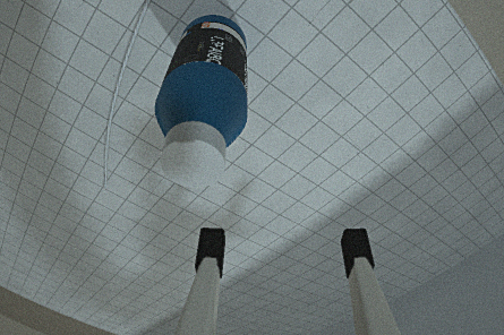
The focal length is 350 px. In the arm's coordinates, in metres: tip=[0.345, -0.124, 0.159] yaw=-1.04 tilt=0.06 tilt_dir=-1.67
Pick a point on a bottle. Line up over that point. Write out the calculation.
Bottle: at (203, 101)
Spot straight below the gripper: (264, 54)
Gap right in the image ≈ -0.035 m
Gap up in the image ≈ 0.025 m, ignoring height (the point only appears below the landing spot because of the viewpoint)
Image right, in the arm's axes = (cos(yaw), sin(yaw)) = (cos(-1.04), sin(-1.04)) = (0.506, -0.862)
Image up, in the arm's axes = (-sin(yaw), cos(yaw)) = (0.862, 0.506)
Move = gap right * image right + gap up * image up = -0.035 * (0.506, -0.862) + 0.025 * (0.862, 0.506) = (0.004, 0.043) m
Target = tip + move = (0.345, -0.124) + (0.004, 0.043) = (0.349, -0.081) m
Distance to move = sqrt(0.004^2 + 0.043^2) = 0.043 m
Already lined up (within 0.02 m)? 0.043 >= 0.02, so no
